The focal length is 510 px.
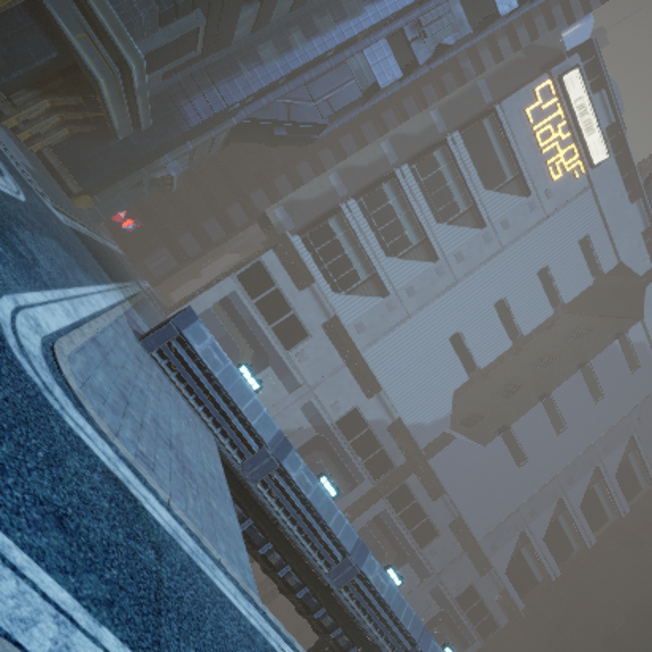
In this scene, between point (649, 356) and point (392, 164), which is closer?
point (392, 164)

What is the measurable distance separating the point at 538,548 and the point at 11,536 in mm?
63000

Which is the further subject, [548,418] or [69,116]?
[548,418]

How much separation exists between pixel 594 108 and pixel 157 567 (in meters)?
59.2

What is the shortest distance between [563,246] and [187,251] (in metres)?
39.4

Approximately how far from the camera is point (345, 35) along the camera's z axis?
3632 cm

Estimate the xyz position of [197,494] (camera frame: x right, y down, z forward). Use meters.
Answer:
(-2.43, 3.25, 9.62)

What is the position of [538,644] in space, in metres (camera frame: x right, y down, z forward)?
(26.68, 40.03, 58.03)

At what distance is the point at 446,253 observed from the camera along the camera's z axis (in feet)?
159

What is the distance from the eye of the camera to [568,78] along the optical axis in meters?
50.3

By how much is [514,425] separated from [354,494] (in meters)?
19.0

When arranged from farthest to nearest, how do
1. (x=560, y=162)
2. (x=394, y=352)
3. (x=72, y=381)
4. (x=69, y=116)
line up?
(x=560, y=162)
(x=394, y=352)
(x=69, y=116)
(x=72, y=381)

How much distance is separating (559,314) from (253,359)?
54.2m

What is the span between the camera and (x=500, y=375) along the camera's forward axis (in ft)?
206

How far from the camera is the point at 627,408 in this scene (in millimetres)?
56908

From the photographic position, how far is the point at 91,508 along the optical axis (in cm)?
513

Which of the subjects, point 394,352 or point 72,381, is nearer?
point 72,381

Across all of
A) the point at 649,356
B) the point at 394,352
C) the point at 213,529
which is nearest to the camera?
the point at 213,529

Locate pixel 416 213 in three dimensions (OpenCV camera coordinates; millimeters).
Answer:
(8459, -10085, 47351)

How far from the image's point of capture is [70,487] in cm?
506

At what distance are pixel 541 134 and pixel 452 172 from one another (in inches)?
404

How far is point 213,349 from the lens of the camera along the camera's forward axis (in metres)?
18.2

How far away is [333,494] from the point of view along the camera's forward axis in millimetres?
21166
